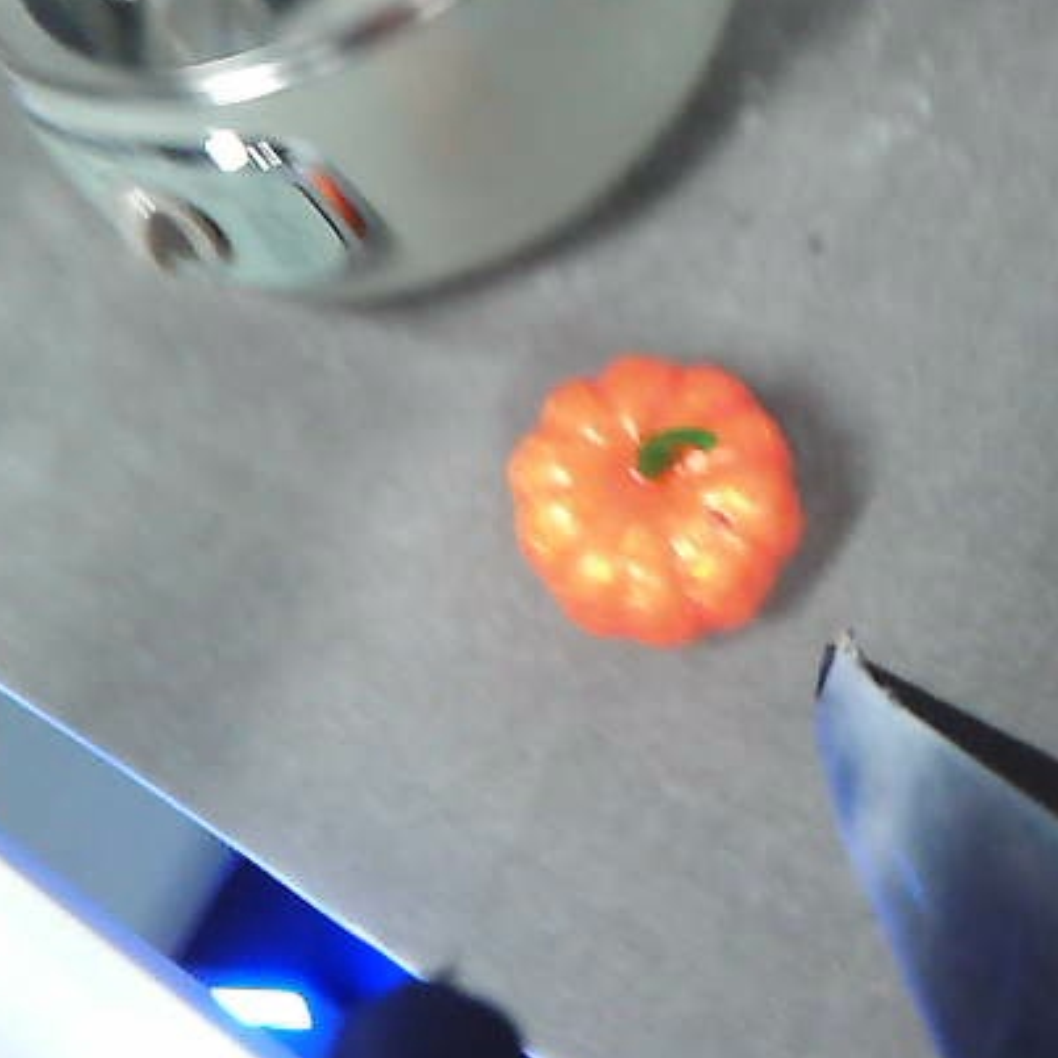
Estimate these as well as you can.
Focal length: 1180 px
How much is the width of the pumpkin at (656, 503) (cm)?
Roughly 7.7 centimetres

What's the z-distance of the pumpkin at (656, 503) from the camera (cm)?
Roughly 31.6 centimetres

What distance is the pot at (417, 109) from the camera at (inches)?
Roughly 12.6 inches

